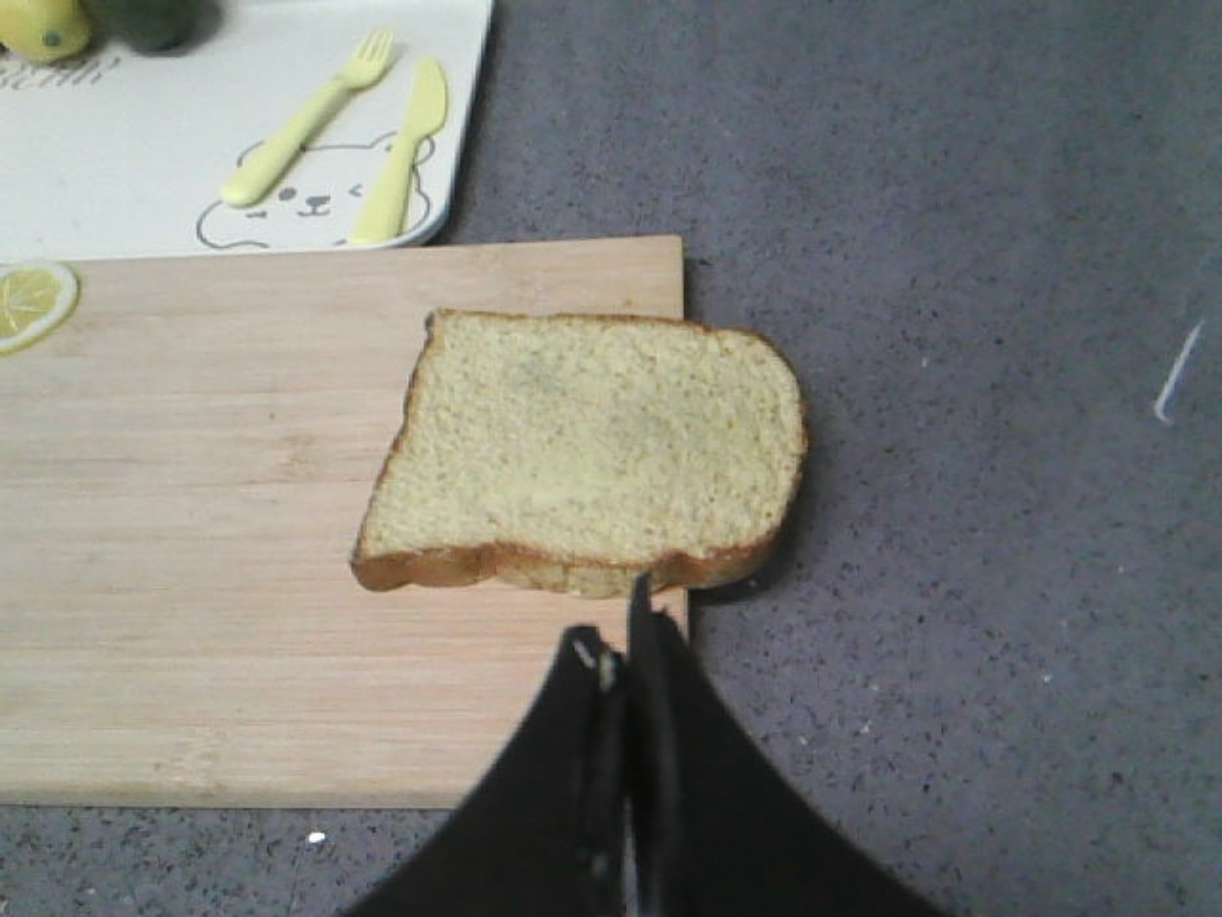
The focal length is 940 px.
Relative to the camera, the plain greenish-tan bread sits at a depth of 316 millimeters.
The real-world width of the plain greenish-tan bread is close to 140 millimeters.
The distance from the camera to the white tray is 518 millimeters.
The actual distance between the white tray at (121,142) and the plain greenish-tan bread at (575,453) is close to 365 millimeters.
